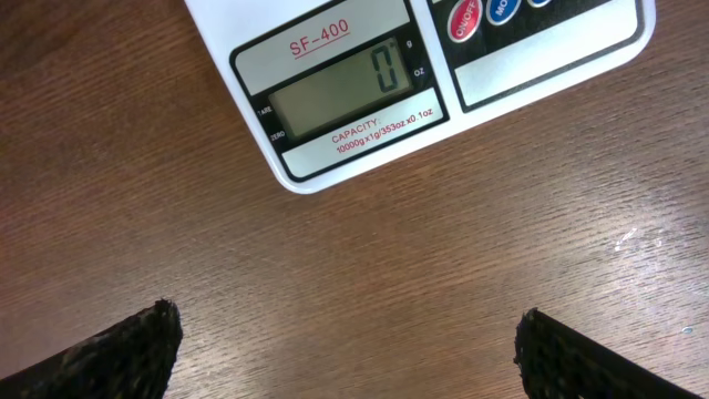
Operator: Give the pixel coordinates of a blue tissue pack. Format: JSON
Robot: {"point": null}
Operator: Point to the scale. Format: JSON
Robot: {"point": [532, 77]}
